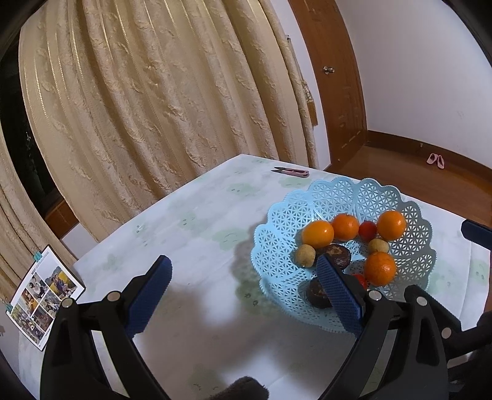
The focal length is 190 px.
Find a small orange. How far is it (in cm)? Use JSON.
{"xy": [316, 234], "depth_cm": 21.7}
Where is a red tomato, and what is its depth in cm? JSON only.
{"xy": [368, 230], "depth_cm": 20.4}
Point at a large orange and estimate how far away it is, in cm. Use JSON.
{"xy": [392, 224], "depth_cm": 17.0}
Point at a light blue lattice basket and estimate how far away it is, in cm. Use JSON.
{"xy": [282, 282], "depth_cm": 19.0}
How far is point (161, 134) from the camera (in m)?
0.656
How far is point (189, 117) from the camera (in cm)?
70.8
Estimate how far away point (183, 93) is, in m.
0.650
